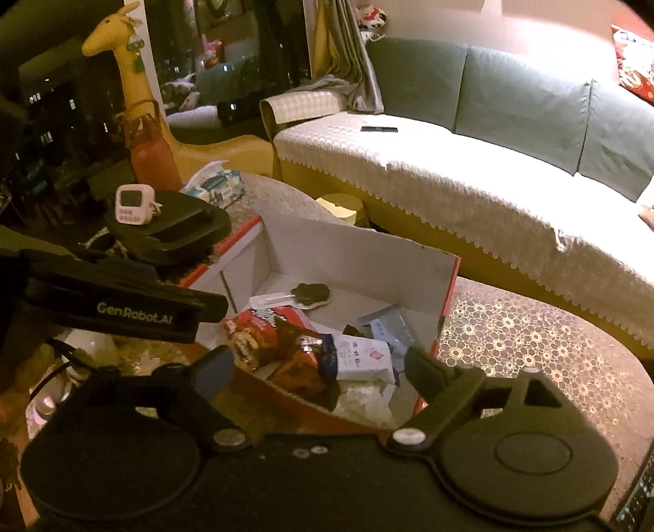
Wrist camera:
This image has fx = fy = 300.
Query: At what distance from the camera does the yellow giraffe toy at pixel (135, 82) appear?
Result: It's roughly 81.1 centimeters from the lens.
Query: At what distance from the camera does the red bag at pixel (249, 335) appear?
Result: It's roughly 35.7 centimeters from the lens.
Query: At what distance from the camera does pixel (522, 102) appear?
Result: It's roughly 96.6 centimeters from the lens.
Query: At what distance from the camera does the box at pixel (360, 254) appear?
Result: It's roughly 39.1 centimeters from the lens.
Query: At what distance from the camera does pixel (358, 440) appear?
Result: It's roughly 5.7 centimeters from the lens.
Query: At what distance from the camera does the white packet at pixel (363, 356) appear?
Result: It's roughly 29.8 centimeters from the lens.
